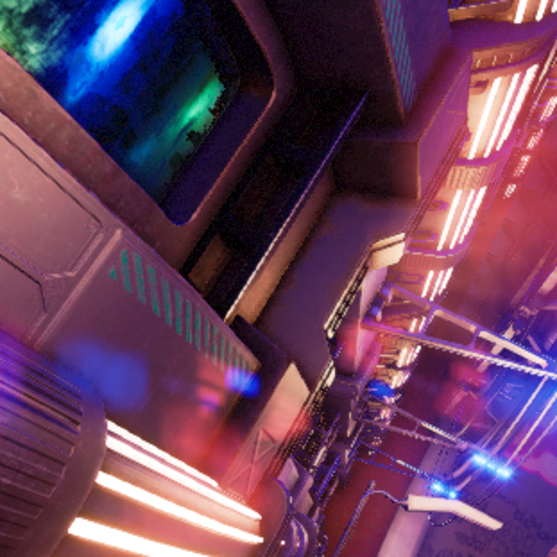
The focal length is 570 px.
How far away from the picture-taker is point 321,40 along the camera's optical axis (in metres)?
3.30

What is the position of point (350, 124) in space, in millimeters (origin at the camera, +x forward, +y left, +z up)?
(3379, -412, 817)

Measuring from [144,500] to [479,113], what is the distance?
4.79m

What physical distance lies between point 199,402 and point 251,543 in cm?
92

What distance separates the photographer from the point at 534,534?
1875cm

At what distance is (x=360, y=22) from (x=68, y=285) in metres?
2.02

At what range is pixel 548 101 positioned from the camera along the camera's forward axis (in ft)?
72.2

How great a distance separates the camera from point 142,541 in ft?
6.35

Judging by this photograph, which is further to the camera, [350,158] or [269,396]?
[350,158]

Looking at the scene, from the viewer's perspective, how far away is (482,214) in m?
21.2

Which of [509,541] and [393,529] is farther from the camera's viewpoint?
[509,541]

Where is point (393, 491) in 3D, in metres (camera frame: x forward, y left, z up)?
(21.83, -4.66, -8.68)

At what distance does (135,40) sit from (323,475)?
1618 cm

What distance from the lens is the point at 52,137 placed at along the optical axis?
2558 mm

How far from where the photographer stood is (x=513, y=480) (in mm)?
19694

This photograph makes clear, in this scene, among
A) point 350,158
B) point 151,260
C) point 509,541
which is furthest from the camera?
point 509,541

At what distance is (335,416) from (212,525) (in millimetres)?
9060

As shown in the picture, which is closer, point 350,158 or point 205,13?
point 205,13

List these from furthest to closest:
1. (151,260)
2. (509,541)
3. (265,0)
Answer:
(509,541) → (265,0) → (151,260)

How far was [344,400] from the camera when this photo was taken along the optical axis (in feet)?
32.1

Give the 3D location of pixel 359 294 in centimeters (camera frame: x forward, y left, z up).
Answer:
(588, -84, -20)

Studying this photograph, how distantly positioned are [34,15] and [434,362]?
23284mm

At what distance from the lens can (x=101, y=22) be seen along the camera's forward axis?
2.87 meters
